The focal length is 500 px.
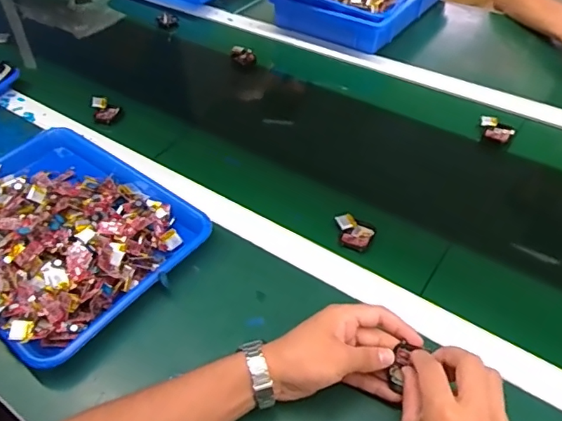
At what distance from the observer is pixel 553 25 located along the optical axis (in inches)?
36.45

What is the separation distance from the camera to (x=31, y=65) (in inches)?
56.74

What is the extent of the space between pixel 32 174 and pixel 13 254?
0.19 meters

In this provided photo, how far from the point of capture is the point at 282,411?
45.5cm

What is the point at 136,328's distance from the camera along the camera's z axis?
0.51 meters

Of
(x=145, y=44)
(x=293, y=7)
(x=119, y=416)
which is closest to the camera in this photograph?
(x=119, y=416)

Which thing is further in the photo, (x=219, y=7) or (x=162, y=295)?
(x=219, y=7)

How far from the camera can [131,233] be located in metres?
0.56

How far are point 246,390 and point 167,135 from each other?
0.41 meters

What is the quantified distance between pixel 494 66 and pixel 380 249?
519 mm

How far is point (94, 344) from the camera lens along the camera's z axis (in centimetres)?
49.1

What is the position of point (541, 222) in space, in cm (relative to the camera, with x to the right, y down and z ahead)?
(56.1, 2.7, 112.0)

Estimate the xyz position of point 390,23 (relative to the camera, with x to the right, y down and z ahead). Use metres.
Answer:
(0.186, -0.321, 0.868)

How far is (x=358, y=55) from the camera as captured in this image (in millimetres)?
917

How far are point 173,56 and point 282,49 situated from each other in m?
1.25

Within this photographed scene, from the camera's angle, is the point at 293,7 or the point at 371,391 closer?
the point at 371,391

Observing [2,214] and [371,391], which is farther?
[2,214]

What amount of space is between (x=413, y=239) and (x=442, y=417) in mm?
267

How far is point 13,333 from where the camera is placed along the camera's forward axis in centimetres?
47.1

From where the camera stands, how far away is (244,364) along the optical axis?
0.42 meters

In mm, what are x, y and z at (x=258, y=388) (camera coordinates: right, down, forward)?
(-20, 151, 421)

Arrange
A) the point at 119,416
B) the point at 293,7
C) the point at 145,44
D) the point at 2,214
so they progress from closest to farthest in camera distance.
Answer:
the point at 119,416
the point at 2,214
the point at 293,7
the point at 145,44

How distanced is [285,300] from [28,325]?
0.865ft
